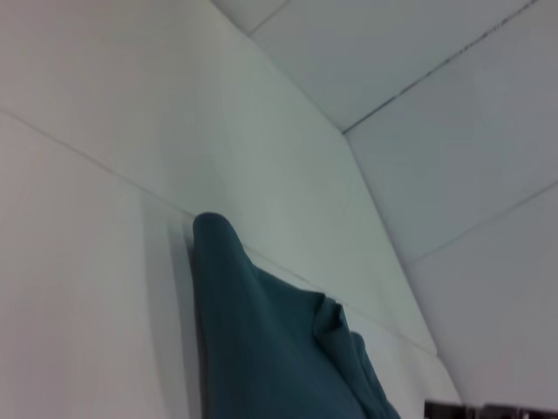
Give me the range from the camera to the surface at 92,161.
I'd estimate 41.8 centimetres.

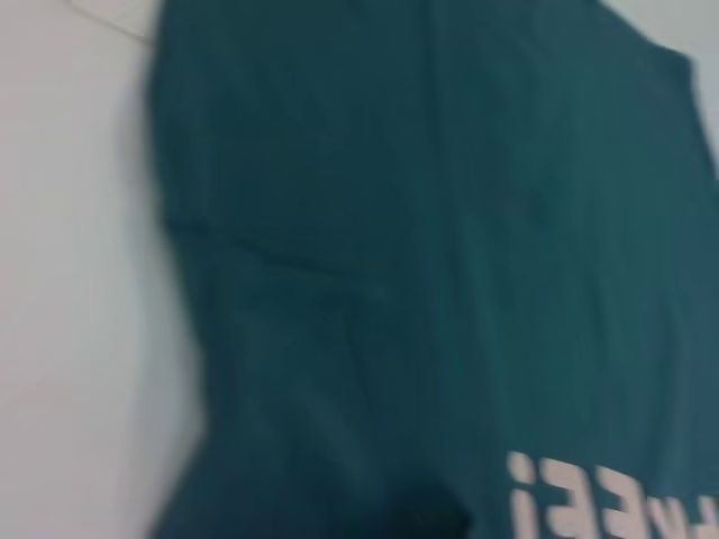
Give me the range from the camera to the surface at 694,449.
I'd estimate 39.3 centimetres.

